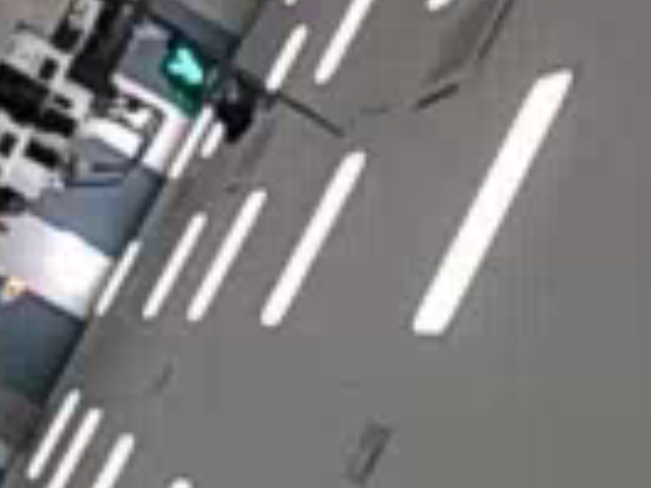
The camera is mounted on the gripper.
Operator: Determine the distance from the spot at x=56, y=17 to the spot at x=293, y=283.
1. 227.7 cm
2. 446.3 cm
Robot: 1
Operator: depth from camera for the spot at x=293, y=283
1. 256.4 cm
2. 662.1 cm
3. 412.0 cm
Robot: 2
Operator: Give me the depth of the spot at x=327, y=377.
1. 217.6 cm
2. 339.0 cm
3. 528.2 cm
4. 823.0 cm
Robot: 3
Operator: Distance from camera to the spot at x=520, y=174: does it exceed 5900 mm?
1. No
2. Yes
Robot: 1
